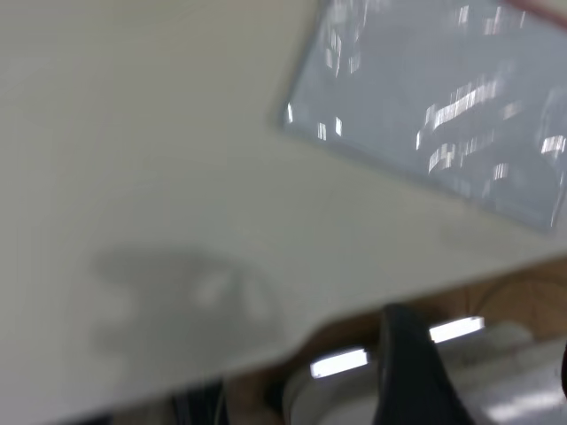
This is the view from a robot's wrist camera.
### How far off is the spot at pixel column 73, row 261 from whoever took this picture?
19.4 in.

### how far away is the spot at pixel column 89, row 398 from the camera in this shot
19.2 in.

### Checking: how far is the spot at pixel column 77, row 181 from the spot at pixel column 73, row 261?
2.9 in.

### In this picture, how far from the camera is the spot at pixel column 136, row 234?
19.8 in.

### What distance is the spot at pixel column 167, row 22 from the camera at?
20.3 in.

